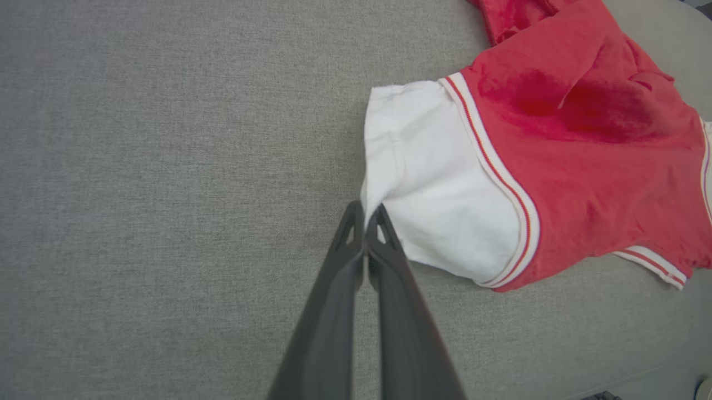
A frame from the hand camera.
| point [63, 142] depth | 15.6 cm. |
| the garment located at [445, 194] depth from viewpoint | 14.9 cm. |
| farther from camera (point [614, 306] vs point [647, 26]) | Point [647, 26]. |
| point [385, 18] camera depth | 22.1 cm. |
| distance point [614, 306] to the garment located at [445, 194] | 19.3 cm. |
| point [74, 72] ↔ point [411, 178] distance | 22.7 cm. |
